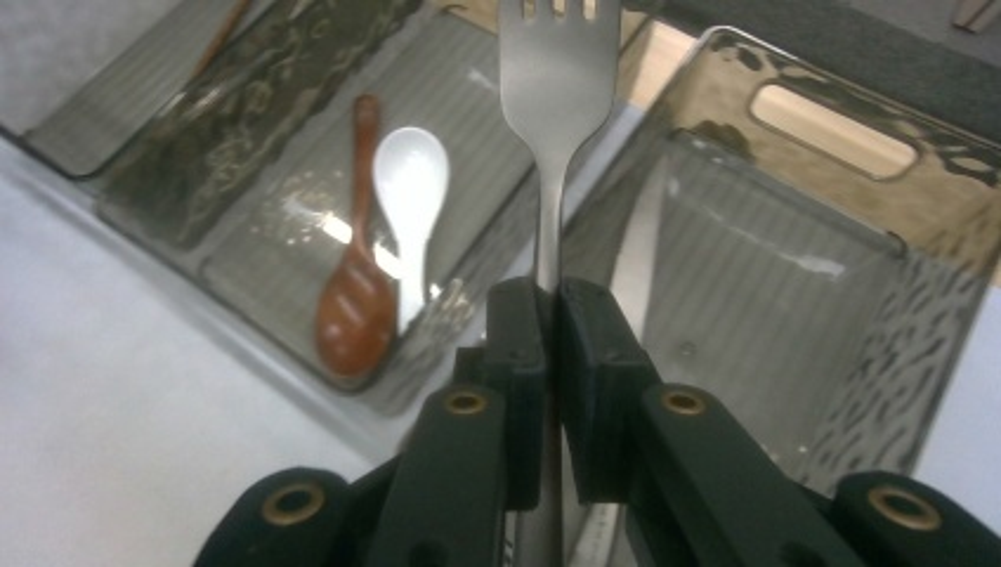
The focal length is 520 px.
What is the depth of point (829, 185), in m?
0.29
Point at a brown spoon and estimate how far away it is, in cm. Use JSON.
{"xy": [355, 313], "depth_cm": 26.1}
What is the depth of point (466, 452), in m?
0.06
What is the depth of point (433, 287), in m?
0.29
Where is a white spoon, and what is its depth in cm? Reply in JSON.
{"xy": [411, 159], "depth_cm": 29.4}
